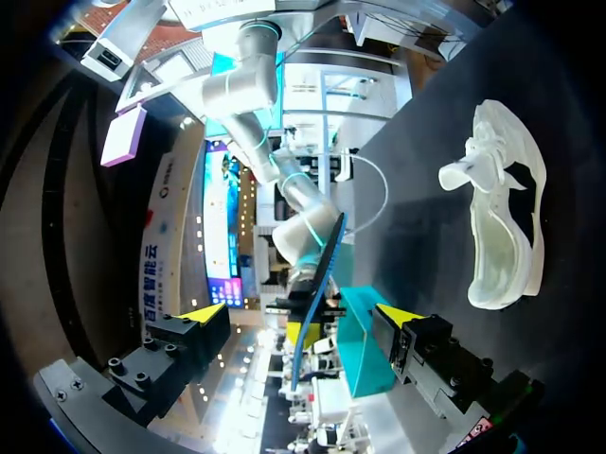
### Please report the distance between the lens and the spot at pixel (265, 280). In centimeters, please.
I'd estimate 655.0 cm.

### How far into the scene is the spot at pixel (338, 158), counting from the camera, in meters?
Depth: 3.248 m.

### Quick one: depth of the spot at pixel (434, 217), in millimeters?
Maybe 398 mm.

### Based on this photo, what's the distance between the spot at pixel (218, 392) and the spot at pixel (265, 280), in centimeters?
471.6 cm or so.

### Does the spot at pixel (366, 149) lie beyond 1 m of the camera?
no

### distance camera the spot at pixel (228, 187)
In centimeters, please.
Roughly 618.5 cm.

